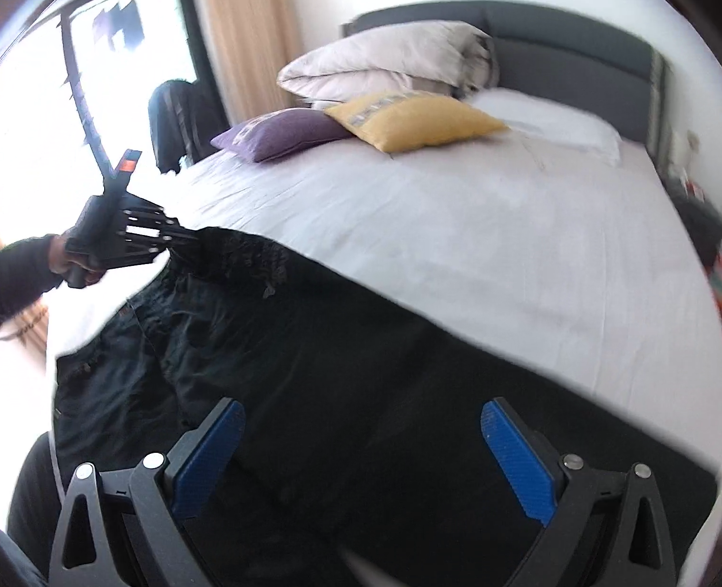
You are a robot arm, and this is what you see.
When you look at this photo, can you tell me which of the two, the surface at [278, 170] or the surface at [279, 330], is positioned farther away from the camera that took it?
The surface at [278, 170]
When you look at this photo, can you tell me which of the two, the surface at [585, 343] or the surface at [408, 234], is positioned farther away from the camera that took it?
The surface at [408, 234]
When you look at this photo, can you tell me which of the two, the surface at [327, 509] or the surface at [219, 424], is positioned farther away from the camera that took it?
The surface at [327, 509]
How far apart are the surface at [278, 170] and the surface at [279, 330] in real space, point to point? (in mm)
637 mm
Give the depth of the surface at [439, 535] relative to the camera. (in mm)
128 mm
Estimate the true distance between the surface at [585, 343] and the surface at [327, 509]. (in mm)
297 mm
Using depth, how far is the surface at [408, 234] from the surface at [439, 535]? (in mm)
377 mm
